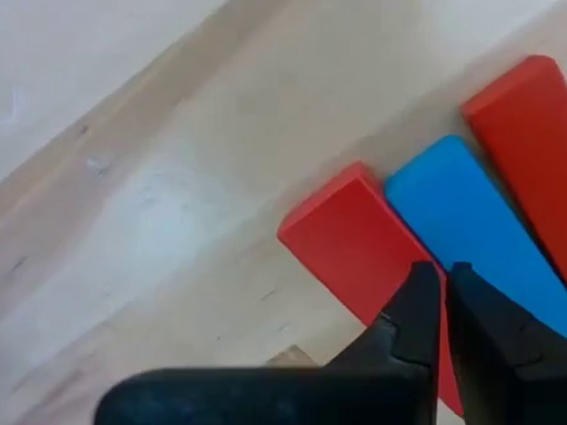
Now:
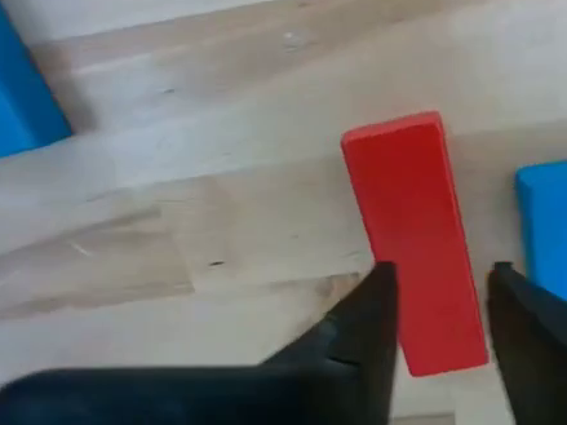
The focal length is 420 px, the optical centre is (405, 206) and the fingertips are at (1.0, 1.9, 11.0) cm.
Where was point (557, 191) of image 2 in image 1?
[429, 186]
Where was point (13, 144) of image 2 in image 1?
out of view
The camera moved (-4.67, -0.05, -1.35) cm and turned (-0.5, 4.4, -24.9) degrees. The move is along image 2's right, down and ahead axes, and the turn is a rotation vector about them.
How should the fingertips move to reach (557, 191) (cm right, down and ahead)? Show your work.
In image 1: (429, 186)
Lens distortion: small
With the camera's turn undone = (429, 186) rotated by (0.5, -4.4, 24.9) degrees = (405, 188)
Shift in x = 405 - 557 = -152 px
Pixels from centre = 405 - 405 = 0 px
Depth = (focal length * move right - pixels from centre * move ahead) / shift = (420 * (-4.67) - 0 * (-1.35)) / (-152) = (-1961.4 - 0) / (-152) = -1961.4 / (-152) = 12.9 cm
Right of the camera = (x - centre x) * depth / focal length = (557 - 405) * 12.9 / 420 = 4.7 cm
Down from the camera = (y - centre y) * depth / focal length = (191 - 206) * 12.9 / 420 = -0.5 cm
From the fingertips = (right, down, depth) - fingertips = (4.7, -0.5, 12.9) - (1.0, 1.9, 11.0) = (3.7, -2.4, 1.9) cm
Between the fingers? no
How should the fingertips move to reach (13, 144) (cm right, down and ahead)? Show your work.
In image 1: out of view, so can't triangulate
Depth by eye: about 11.7 cm
Right of the camera: about -11.1 cm
Down from the camera: about -1.8 cm
From the fingertips = (right, down, depth) - fingertips = (-11.1, -1.8, 11.7) - (1.0, 1.9, 11.0) = (-12.1, -3.7, 0.7) cm
Between the fingers? no
